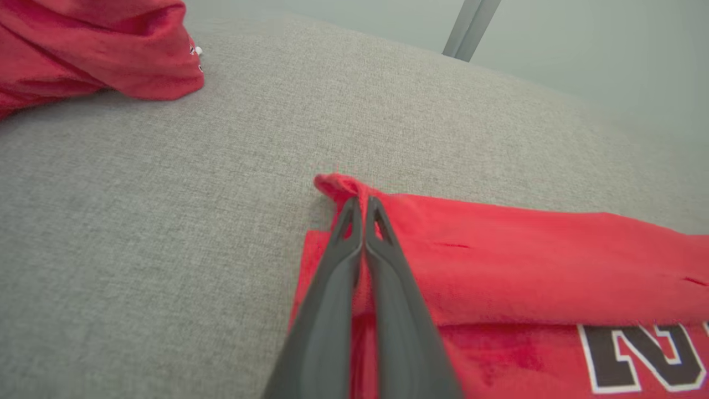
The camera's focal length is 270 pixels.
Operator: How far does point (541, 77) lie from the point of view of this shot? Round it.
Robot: 65 centimeters
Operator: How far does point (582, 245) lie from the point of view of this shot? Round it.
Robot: 15 centimeters
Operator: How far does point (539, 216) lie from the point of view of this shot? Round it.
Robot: 17 centimeters
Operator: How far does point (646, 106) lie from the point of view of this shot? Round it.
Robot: 66 centimeters
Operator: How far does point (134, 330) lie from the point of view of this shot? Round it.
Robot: 10 centimeters
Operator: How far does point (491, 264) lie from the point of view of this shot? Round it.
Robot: 13 centimeters
